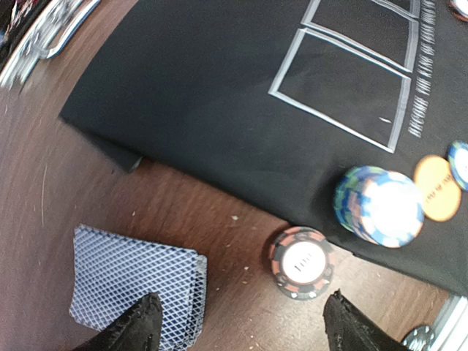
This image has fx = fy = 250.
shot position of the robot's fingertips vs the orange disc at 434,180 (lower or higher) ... lower
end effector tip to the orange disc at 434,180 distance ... 16.2 centimetres
